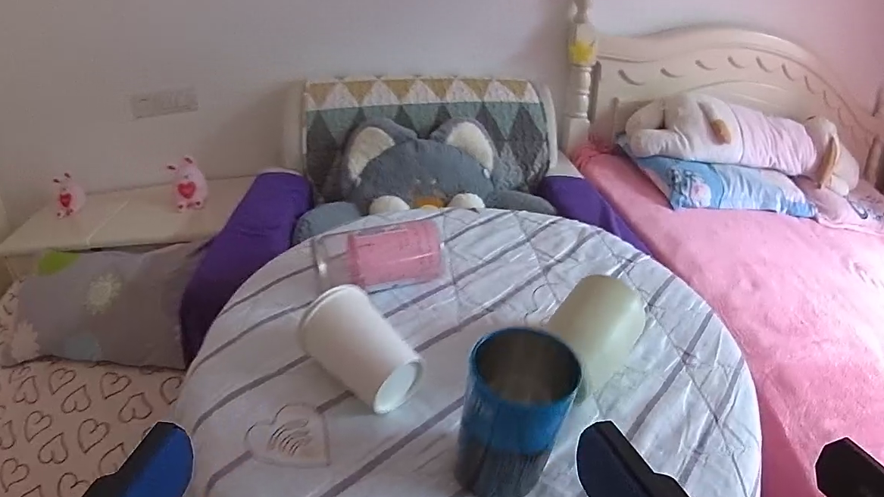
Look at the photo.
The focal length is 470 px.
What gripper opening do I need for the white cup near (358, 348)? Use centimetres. 6.4 centimetres wide.
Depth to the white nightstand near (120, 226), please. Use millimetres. Roughly 1285 millimetres.
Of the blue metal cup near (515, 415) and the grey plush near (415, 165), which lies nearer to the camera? I'd say the blue metal cup.
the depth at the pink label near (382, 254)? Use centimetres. The pink label near (382, 254) sits about 47.8 centimetres away.
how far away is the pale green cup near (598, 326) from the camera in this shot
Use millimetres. Its depth is about 351 millimetres.
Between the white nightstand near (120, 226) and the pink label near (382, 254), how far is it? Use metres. Close to 1.161 metres.
